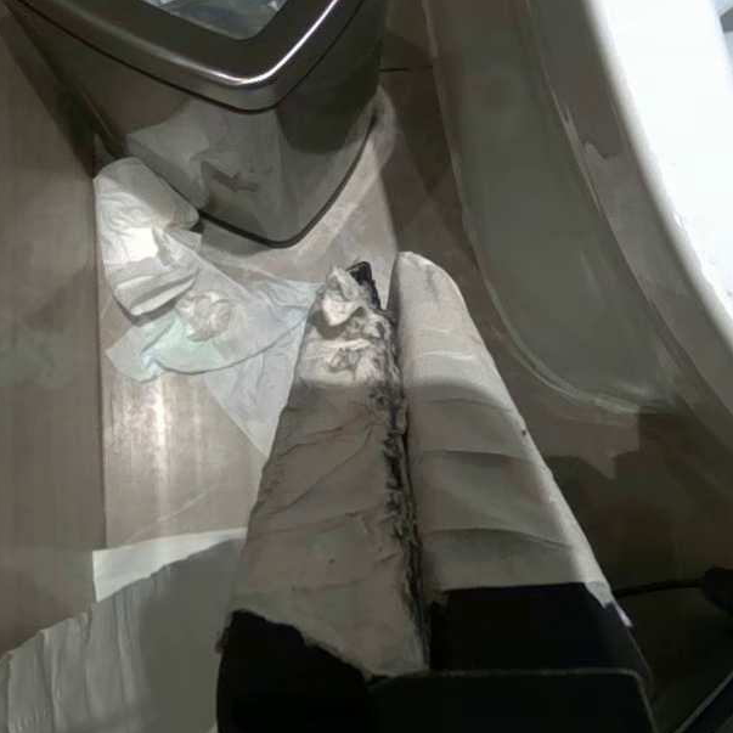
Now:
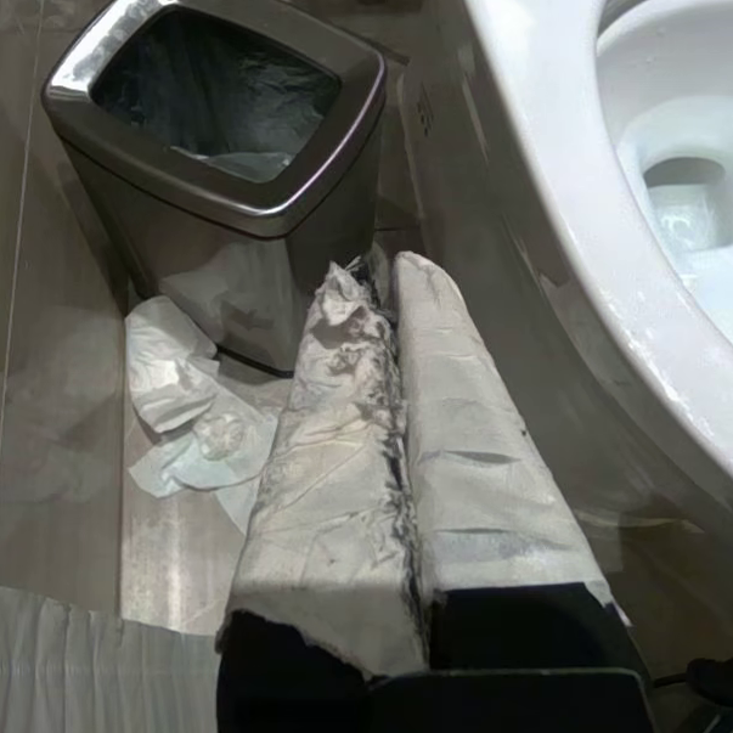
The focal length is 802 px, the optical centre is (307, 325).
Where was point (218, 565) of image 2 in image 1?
[208, 453]
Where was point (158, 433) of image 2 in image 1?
[136, 315]
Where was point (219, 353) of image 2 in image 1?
[201, 220]
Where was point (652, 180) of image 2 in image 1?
[726, 26]
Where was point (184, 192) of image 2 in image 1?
[146, 53]
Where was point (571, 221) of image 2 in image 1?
[659, 134]
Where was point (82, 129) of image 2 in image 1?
out of view
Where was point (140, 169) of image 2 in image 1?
[89, 22]
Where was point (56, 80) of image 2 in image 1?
out of view
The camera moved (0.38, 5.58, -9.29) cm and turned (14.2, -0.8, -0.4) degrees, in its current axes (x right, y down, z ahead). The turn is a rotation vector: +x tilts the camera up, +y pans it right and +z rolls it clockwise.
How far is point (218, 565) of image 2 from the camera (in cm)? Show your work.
In image 1: (208, 453)
Lens distortion: small
Corrected for the turn = (208, 453) rotated by (-14.2, 0.8, 0.4) degrees = (211, 669)
Shift in y = 669 - 565 = 104 px
Pixels from centre = 669 - 325 = 344 px
Depth = (focal length · move down - pixels from centre · move ahead) / shift = (802 · 5.58 - 344 · (-9.29)) / 104 = (4475.16 - (-3195.76)) / 104 = 7670.92 / 104 = 73.8 cm
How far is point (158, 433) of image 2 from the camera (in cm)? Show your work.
In image 1: (136, 315)
Lens distortion: small
Corrected for the turn = (136, 315) rotated by (-14.2, 0.8, 0.4) degrees = (142, 516)
Shift in y = 516 - 433 = 83 px
Pixels from centre = 516 - 325 = 191 px
Depth = (focal length · move down - pixels from centre · move ahead) / shift = (802 · 5.58 - 191 · (-9.29)) / 83 = (4475.16 - (-1774.39)) / 83 = 6249.55 / 83 = 75.3 cm
